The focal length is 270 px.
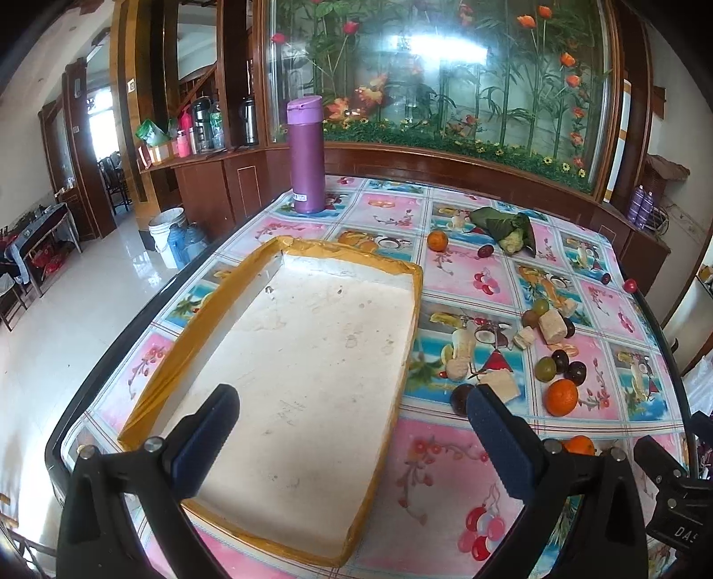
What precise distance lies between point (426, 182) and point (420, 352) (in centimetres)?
116.6

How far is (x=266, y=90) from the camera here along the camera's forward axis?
103.6 cm

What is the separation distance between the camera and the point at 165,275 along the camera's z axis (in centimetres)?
165.8

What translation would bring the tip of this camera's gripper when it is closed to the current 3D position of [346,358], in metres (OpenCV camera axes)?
(-0.006, 0.014, 0.123)

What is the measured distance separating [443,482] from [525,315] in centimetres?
20.9

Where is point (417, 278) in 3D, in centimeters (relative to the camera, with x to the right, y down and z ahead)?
(7.0, -3.1, 28.6)

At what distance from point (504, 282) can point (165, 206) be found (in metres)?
2.200

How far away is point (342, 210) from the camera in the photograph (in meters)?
0.501

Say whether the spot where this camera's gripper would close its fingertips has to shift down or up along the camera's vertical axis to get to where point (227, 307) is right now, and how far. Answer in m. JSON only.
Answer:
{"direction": "up", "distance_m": 0.034}

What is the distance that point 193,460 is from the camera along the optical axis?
0.066 metres

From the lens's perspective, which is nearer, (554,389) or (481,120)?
(554,389)

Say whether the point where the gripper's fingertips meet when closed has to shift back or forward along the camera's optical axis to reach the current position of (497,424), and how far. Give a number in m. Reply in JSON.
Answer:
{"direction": "back", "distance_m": 0.051}

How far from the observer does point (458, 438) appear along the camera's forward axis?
194 mm

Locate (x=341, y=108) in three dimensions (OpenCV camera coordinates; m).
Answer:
(-0.053, -0.945, 1.057)

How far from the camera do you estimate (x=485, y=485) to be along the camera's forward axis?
0.160 m

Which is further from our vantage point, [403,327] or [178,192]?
[178,192]

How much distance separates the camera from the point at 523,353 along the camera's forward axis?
0.830ft

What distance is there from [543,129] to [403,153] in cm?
75.1

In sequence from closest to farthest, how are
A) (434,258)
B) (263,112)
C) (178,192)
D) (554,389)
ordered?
(554,389), (434,258), (263,112), (178,192)

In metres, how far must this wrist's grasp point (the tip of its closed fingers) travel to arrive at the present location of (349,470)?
0.097

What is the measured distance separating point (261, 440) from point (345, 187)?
535mm

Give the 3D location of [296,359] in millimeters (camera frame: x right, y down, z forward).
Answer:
(-53, 50, 251)

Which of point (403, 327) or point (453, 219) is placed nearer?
point (403, 327)

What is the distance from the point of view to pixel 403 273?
306mm

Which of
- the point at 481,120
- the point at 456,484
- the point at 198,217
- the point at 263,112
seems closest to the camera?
the point at 456,484

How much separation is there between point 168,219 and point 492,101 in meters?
2.059

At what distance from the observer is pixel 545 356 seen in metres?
0.248
